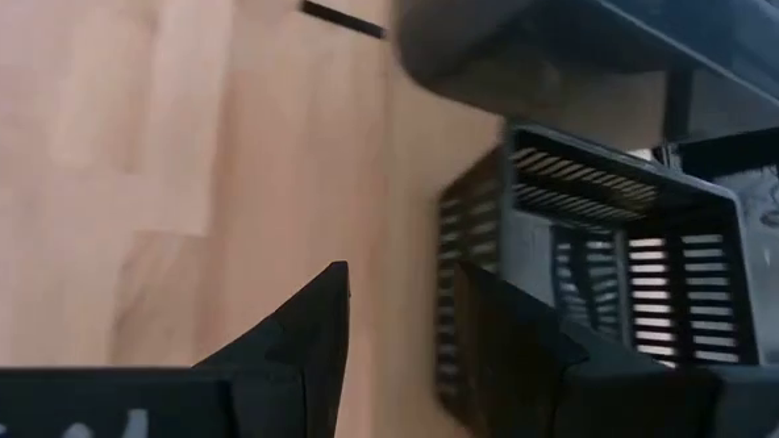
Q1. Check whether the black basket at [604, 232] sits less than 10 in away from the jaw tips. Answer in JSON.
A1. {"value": true}

